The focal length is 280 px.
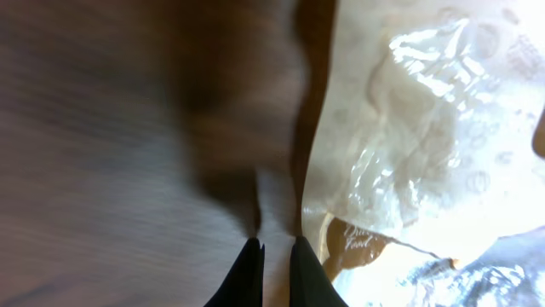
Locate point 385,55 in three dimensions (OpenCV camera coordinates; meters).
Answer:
(0.031, -0.028, 0.077)

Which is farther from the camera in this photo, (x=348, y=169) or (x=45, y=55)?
(x=348, y=169)

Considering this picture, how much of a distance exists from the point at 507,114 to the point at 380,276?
0.249 feet

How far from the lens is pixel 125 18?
0.221 ft

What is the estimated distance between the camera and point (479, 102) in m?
0.085

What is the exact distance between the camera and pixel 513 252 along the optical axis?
0.117 m

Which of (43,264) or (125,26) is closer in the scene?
(125,26)

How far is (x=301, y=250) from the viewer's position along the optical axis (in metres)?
0.077

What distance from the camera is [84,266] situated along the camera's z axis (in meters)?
0.102

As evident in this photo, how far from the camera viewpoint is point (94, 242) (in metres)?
0.098

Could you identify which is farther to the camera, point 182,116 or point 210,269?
point 210,269

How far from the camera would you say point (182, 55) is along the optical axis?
0.237ft

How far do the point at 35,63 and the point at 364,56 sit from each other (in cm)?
8.7

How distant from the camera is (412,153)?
0.090 meters

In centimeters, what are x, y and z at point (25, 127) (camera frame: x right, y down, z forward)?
(-7.0, -0.8, 7.7)

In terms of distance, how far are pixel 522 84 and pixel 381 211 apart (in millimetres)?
58
